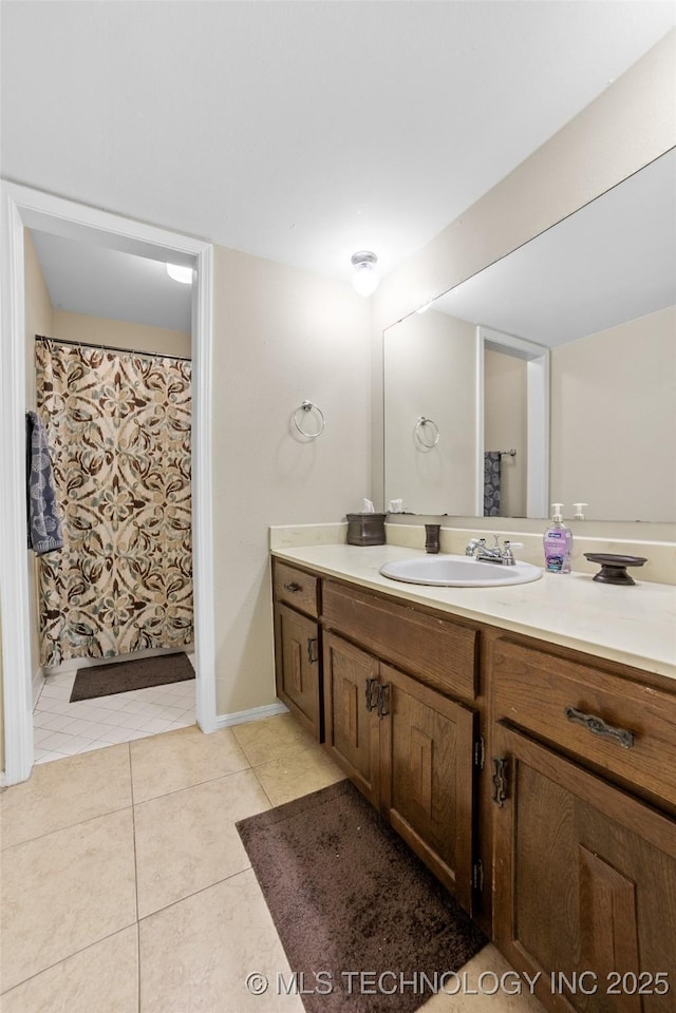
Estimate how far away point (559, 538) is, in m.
1.302
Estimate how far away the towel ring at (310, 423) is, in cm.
214.3
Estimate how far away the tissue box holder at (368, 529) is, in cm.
210.7
